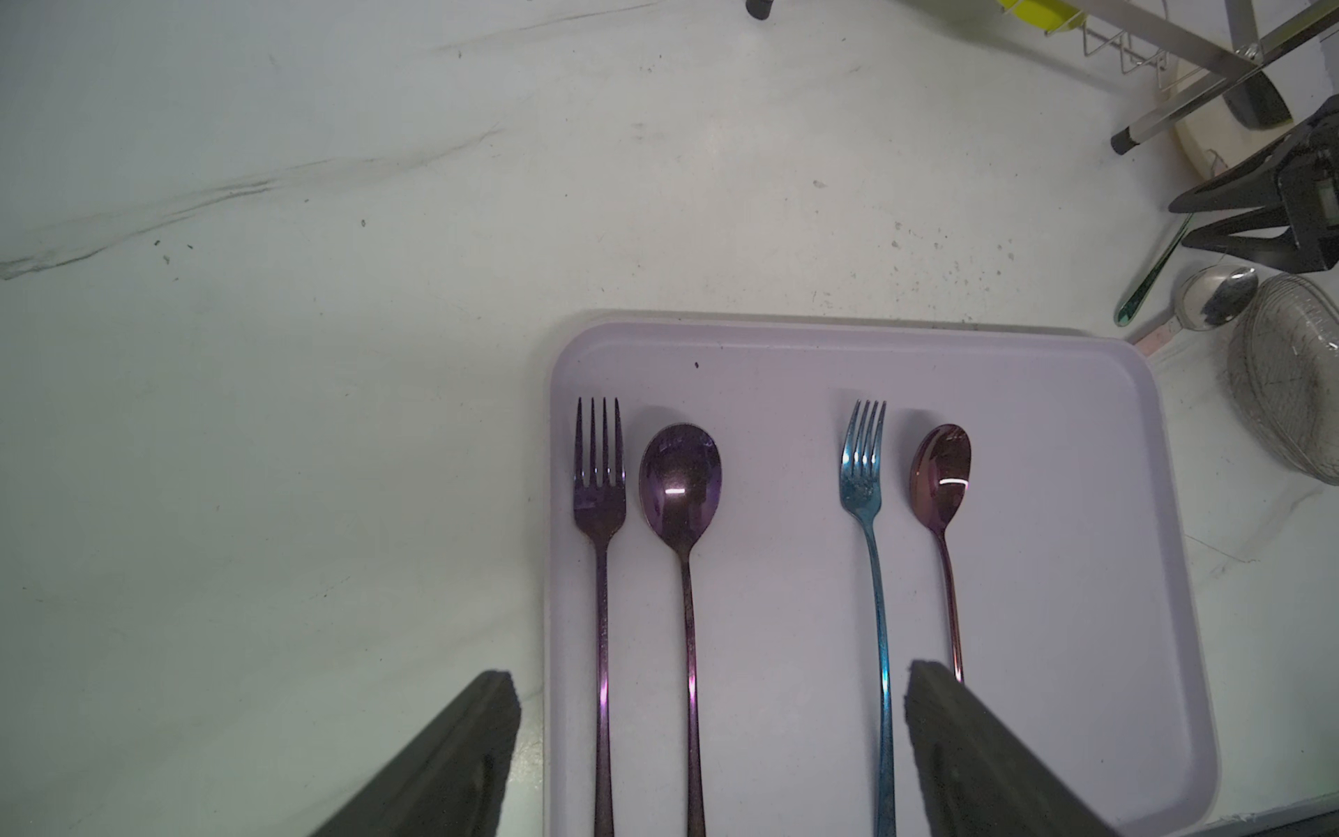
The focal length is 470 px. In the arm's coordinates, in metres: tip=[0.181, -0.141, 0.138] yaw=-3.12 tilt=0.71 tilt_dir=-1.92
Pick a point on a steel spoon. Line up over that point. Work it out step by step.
Steel spoon: at (681, 460)
Where the gripper would land: (598, 589)
Gap right in the image ≈ 0.034 m
Gap up in the image ≈ 0.053 m
Image right, in the arm's axes = (cos(yaw), sin(yaw)) = (cos(-3.12), sin(-3.12)) = (-1.000, -0.022)
Image up, in the arm's axes = (-sin(yaw), cos(yaw)) = (0.022, -1.000)
Move = gap right × image right + gap up × image up = 0.034 × (-1.000, -0.022) + 0.053 × (0.022, -1.000) = (-0.033, -0.054) m
Target = tip + move = (0.181, -0.141) + (-0.033, -0.054) = (0.148, -0.195) m
Distance to move = √((-0.033)² + (-0.054)²) = 0.063 m
Already lined up (within 0.02 m)? 0.063 ≥ 0.02, so no
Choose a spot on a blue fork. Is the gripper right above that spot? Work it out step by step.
Blue fork: at (858, 480)
Where the gripper would land: (598, 589)
Gap right in the image ≈ 0.137 m
Gap up in the image ≈ 0.046 m
Image right, in the arm's axes = (cos(yaw), sin(yaw)) = (cos(-3.12), sin(-3.12)) = (-1.000, -0.022)
Image up, in the arm's axes = (-sin(yaw), cos(yaw)) = (0.022, -1.000)
Move = gap right × image right + gap up × image up = 0.137 × (-1.000, -0.022) + 0.046 × (0.022, -1.000) = (-0.136, -0.049) m
Target = tip + move = (0.181, -0.141) + (-0.136, -0.049) = (0.045, -0.190) m
Distance to move = √((-0.136)² + (-0.049)²) = 0.145 m
Lined up (within 0.02 m)? 0.145 ≥ 0.02, so no
